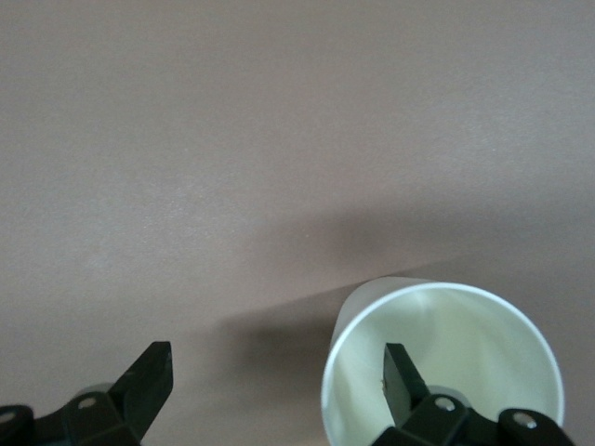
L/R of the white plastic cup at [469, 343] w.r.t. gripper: Right
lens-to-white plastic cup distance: 18 centimetres
